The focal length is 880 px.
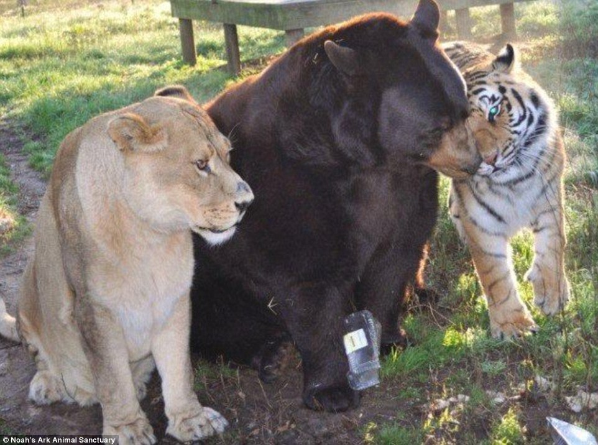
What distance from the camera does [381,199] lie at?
400cm

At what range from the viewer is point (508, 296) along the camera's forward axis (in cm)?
454

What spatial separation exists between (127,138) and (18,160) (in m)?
5.42

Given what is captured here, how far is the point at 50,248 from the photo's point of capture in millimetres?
4016

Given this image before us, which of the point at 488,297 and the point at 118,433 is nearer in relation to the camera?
the point at 118,433

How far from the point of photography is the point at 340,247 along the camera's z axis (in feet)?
13.0

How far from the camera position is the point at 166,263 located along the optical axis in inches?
146

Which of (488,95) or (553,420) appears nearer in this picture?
(553,420)

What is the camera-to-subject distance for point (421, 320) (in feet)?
15.7

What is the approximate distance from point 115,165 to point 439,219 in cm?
273

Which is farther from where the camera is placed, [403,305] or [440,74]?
[403,305]

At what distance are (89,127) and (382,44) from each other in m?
1.30

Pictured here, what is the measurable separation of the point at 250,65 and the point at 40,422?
7.49 metres

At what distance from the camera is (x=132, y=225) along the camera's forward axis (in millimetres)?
3607

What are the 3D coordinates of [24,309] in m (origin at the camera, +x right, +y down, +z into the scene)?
(-1.40, 0.45, 4.46)

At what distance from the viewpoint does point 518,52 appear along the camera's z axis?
197 inches

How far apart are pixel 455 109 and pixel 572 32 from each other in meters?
6.55

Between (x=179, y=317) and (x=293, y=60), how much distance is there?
1246mm

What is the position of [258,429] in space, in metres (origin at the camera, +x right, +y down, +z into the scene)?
(-0.18, 0.95, 4.03)

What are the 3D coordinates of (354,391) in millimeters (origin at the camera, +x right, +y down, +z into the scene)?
(263, 802, 4148)

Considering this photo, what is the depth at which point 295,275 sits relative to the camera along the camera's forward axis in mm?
3984
